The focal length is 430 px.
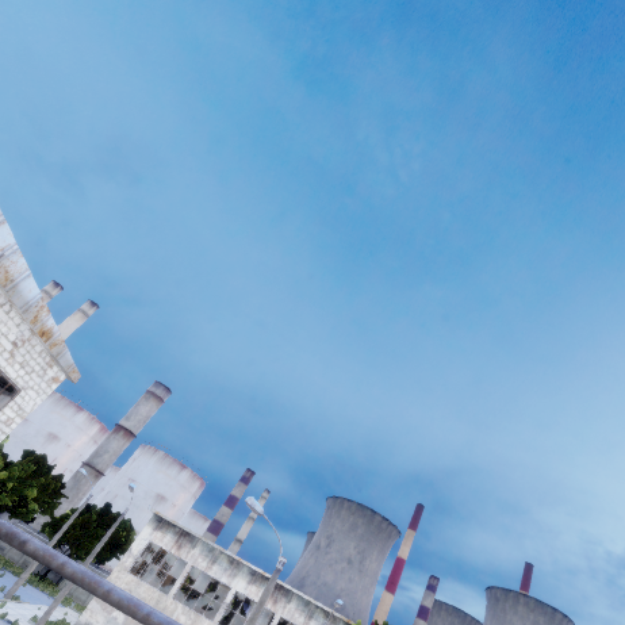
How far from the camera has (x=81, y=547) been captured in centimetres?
4946

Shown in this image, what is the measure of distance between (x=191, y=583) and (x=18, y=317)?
168 ft

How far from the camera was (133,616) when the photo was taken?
55.4ft

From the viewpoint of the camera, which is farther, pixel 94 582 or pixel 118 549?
pixel 118 549

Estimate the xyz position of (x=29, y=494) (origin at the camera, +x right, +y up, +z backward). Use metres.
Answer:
(-26.88, -17.87, -43.00)

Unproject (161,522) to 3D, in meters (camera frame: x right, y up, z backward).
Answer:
(-12.42, -17.94, -36.23)

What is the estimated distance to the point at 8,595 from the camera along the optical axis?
34.0 meters

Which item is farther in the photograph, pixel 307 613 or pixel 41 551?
pixel 307 613

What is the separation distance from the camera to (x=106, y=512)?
57.9 m

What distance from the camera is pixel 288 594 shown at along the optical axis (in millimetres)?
33643

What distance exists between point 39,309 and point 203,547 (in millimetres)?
27355

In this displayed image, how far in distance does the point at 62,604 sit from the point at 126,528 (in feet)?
50.0

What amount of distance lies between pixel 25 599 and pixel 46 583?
9.96 metres

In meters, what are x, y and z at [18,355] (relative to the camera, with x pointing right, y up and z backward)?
(-10.52, -1.72, -16.76)

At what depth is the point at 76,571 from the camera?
1765 centimetres

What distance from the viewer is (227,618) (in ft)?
154

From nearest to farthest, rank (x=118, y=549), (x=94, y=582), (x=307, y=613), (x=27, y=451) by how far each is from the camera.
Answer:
(x=94, y=582) < (x=307, y=613) < (x=27, y=451) < (x=118, y=549)

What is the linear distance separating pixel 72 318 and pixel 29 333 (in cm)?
6030

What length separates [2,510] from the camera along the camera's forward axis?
42.5m

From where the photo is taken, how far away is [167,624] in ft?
54.9

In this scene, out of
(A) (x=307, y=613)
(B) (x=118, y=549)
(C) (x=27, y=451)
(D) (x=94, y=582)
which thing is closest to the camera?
(D) (x=94, y=582)

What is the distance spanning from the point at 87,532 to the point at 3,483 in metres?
13.2
